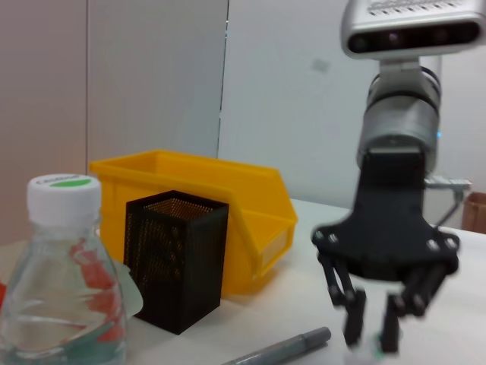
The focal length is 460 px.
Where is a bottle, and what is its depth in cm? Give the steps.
Position in the image: (60, 293)
Opposite edges: (14, 269), (115, 269)
Apparent size = 115 - 14 = 101 px
True size ≈ 4.5 cm
Distance from the camera = focal length * true size / apparent size = 460 * 4.5 / 101 = 20.5 cm
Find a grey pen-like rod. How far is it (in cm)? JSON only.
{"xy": [280, 350], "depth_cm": 39.2}
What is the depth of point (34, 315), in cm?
19.8
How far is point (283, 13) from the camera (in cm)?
88.9
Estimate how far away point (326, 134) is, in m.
0.908
